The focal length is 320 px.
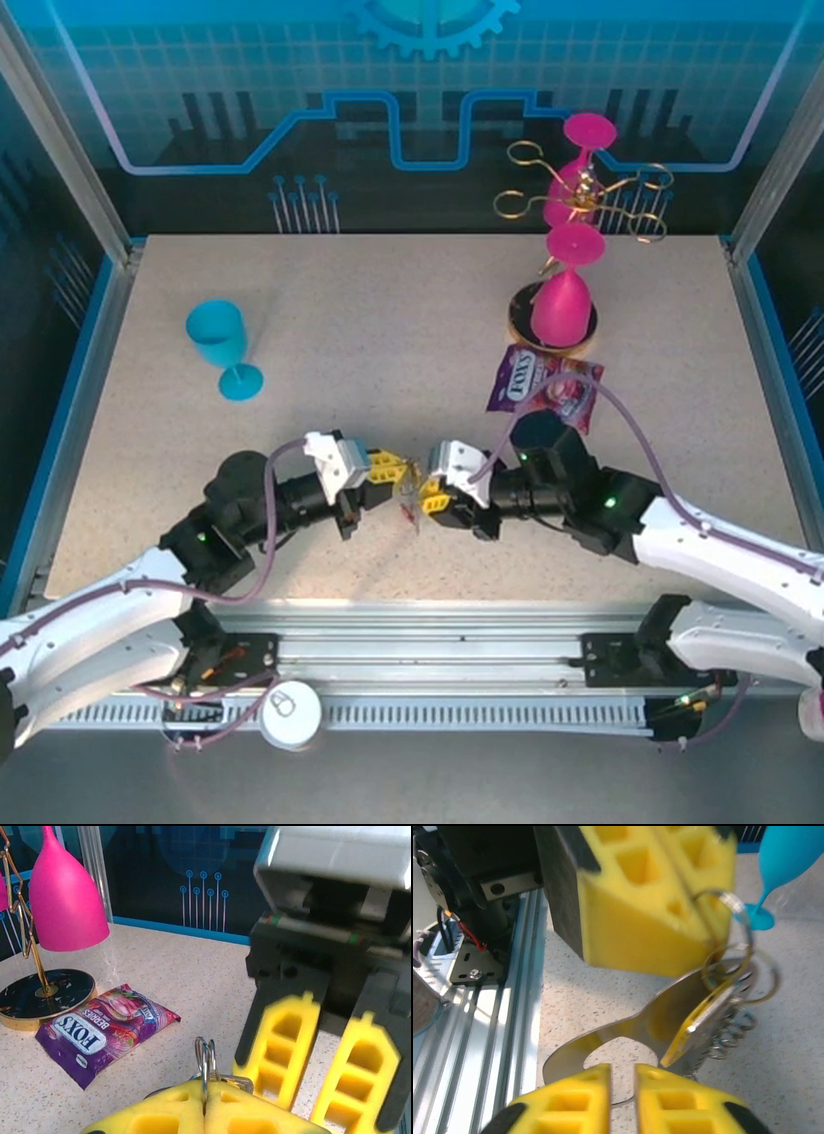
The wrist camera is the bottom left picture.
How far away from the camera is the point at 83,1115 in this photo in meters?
0.337

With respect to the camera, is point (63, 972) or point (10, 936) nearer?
point (63, 972)

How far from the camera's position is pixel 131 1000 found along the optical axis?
473 millimetres

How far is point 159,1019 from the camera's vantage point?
448 millimetres

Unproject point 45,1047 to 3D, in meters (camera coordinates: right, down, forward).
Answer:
(-0.218, 0.091, 0.424)

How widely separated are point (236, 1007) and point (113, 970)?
25.8 cm

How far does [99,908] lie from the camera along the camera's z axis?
0.374 metres

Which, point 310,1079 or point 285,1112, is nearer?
point 285,1112

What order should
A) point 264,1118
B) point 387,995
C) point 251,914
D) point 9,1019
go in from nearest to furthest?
point 264,1118 → point 387,995 → point 9,1019 → point 251,914

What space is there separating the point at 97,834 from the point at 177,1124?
34.38 inches

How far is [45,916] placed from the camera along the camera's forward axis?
1.133 feet

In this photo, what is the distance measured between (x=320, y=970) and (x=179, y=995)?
419 mm

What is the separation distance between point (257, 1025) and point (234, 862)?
2.100 ft

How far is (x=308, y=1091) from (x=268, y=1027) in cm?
27.7

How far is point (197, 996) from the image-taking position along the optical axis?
0.535 m

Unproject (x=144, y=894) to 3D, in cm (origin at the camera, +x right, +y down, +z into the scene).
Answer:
(-16.3, -22.6, 84.2)

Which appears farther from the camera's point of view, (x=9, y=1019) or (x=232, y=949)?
(x=232, y=949)

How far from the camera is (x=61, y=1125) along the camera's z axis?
0.326m

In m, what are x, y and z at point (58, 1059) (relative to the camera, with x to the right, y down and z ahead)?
(-0.190, 0.103, 0.403)

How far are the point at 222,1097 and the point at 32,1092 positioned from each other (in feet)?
1.192

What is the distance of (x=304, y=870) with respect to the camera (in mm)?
82

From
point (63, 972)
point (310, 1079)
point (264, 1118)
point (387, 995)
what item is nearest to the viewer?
point (264, 1118)

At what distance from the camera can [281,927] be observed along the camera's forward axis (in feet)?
0.453
